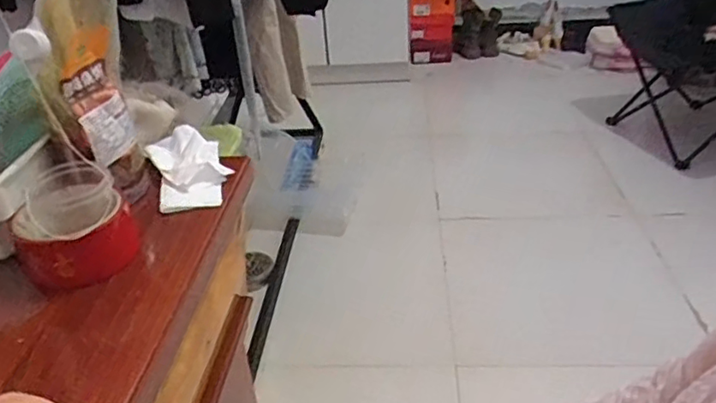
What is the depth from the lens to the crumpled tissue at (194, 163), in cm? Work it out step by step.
Edges: (180, 125), (201, 207)
Physical span parallel to the image plane ≈ 8.7 cm
Apparent span = √((201 − 180)² + (207 − 125)²) = 85 px
Focal length ≈ 600 px
Distance = focal length × physical span / apparent span = 600 × 8.7 / 85 = 61.4 cm
